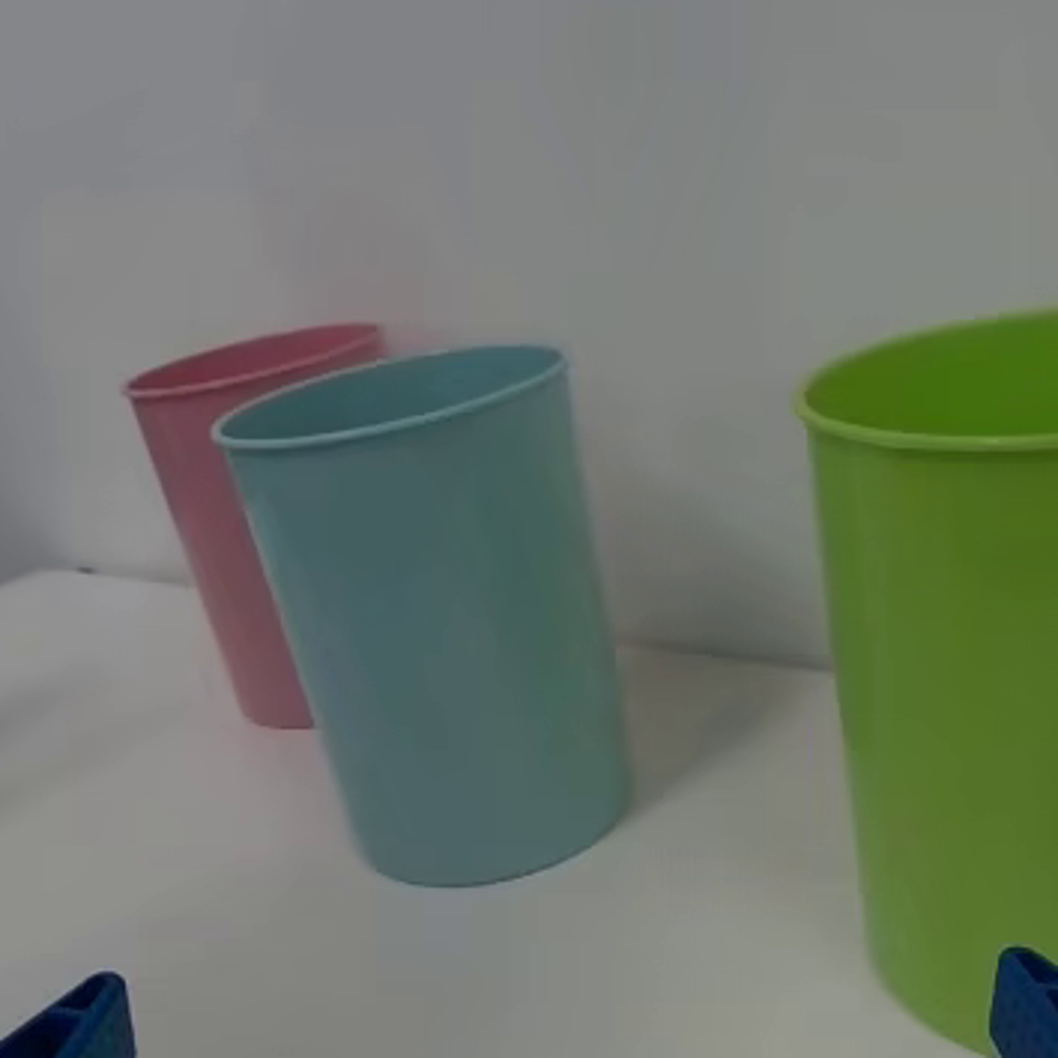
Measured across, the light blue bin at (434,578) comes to 0.136m.
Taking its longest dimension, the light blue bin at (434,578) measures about 0.262m.
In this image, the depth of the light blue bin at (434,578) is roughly 0.469m.
